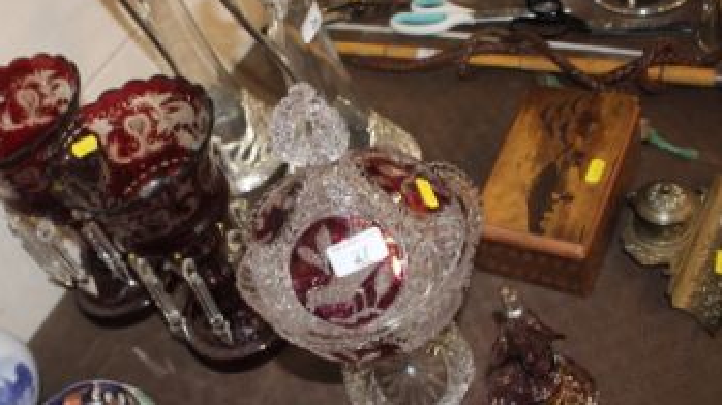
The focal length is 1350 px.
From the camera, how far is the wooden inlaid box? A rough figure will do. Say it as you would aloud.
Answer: one thousand one hundred ninety millimetres
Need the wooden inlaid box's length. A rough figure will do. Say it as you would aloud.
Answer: one hundred seventy-six millimetres
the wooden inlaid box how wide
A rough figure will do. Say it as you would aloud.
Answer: one hundred fifteen millimetres
